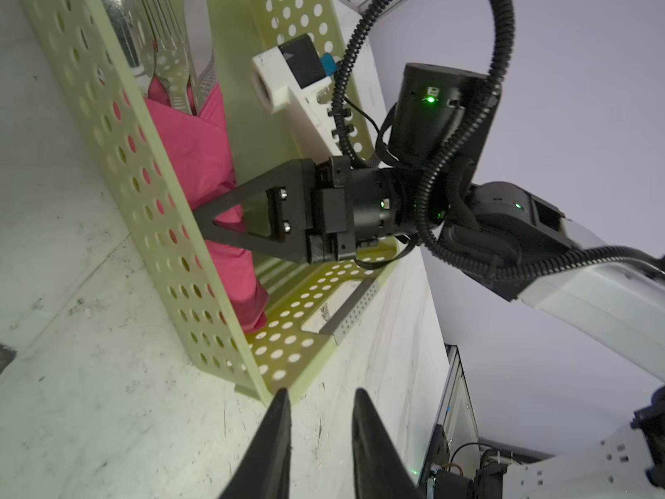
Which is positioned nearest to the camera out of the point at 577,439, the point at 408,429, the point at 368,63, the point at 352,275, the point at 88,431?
the point at 88,431

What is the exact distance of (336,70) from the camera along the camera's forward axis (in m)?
0.208

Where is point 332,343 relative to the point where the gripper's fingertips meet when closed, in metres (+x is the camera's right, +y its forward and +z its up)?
(0.003, 0.099, -0.011)

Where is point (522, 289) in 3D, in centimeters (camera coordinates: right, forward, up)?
(13.7, 20.8, -2.7)

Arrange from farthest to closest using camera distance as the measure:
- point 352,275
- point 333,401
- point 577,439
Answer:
point 577,439 → point 333,401 → point 352,275

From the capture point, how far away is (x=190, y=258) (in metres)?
0.139

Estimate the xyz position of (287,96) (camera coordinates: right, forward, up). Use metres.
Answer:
(-0.031, 0.193, 0.099)

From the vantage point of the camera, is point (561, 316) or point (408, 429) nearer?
point (561, 316)

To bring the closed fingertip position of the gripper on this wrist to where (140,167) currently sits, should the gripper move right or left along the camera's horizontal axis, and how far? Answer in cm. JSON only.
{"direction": "left", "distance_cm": 9.0}

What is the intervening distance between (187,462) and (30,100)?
0.220 meters

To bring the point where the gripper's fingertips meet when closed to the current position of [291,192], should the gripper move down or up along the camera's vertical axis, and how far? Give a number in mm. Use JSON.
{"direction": "up", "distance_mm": 85}

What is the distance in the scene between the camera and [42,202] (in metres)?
0.143

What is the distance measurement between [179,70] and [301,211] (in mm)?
111

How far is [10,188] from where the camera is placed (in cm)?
13.4

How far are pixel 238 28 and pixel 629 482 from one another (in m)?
0.539

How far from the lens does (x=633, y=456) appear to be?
0.906 ft

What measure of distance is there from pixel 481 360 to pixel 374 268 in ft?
1.959

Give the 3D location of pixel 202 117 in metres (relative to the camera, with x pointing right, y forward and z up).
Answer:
(-0.086, 0.182, 0.082)

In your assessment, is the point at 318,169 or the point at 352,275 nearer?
the point at 318,169

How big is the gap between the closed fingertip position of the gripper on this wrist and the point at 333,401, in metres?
0.243

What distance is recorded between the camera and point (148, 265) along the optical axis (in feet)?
0.577

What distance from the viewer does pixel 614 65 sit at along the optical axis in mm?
427

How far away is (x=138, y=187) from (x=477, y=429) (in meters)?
0.926

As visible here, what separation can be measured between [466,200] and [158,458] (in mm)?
269

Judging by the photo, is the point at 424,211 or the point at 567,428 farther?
the point at 567,428

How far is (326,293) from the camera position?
10.01 inches

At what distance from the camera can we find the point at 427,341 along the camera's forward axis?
566mm
